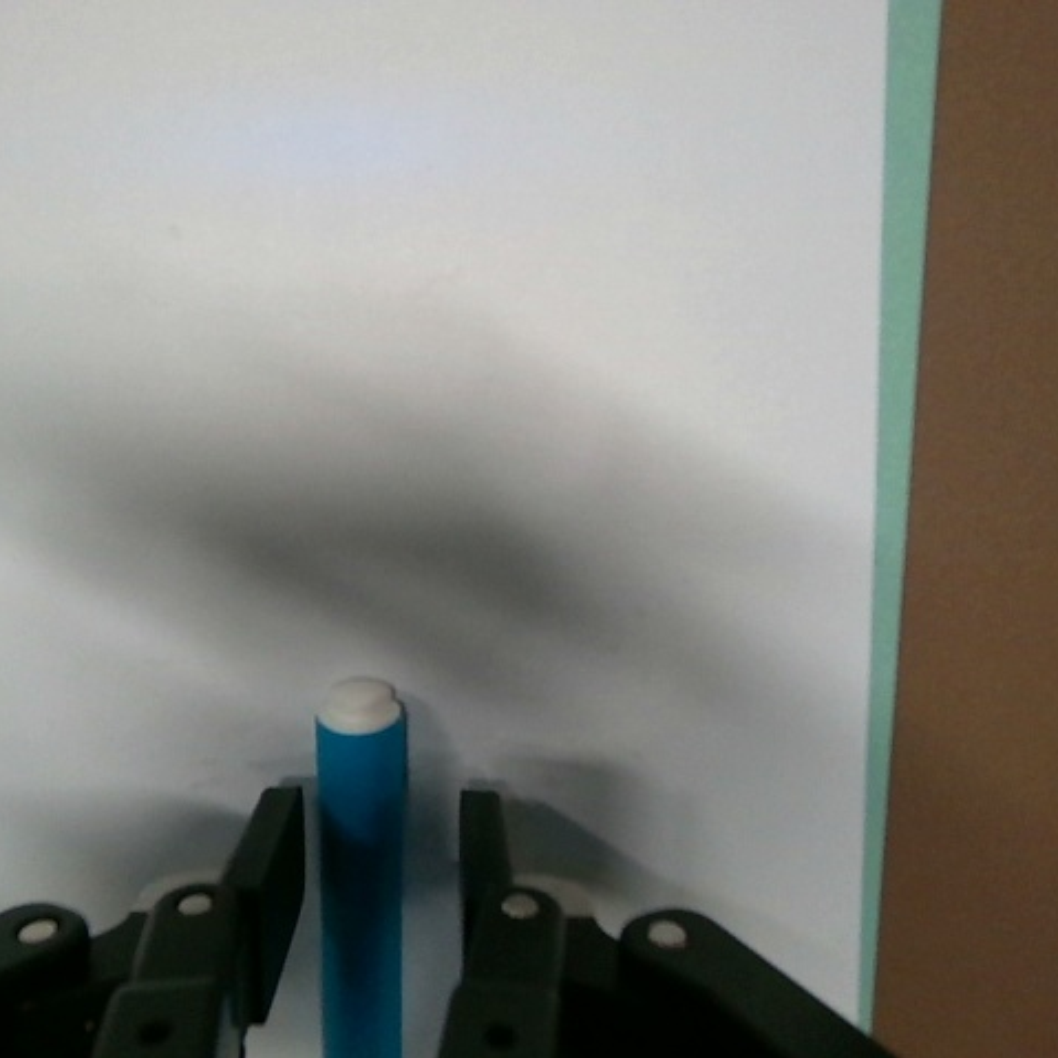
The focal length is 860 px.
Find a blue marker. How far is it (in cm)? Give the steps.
Location: (361, 727)
Endpoints: (321, 869), (400, 869)
Size in pixels = 400 - 321 = 79 px
True size ≈ 1.5 cm
Distance from the camera = focal length * true size / size in pixels = 860 * 1.5 / 79 = 16.3 cm
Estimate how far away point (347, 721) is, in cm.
15.1
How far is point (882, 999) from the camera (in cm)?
17.2
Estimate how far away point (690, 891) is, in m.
0.17
